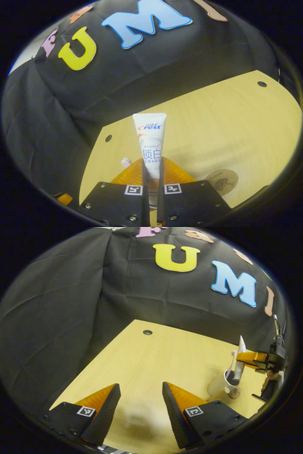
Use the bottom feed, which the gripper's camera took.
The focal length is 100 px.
What distance is there between the spot at pixel x=189, y=360 and the spot at pixel x=165, y=274? I need it in mm.
685 millimeters.

Work out how much farther the spot at pixel x=100, y=327 lies from the camera than the spot at pixel x=131, y=333 does. I need it in mm.
406 millimeters.

quick check: the spot at pixel x=189, y=360 or the spot at pixel x=165, y=274 closer to cam?
The spot at pixel x=189, y=360.

Which lies at the greater depth: the spot at pixel x=155, y=317 or the spot at pixel x=181, y=285?
The spot at pixel x=155, y=317.

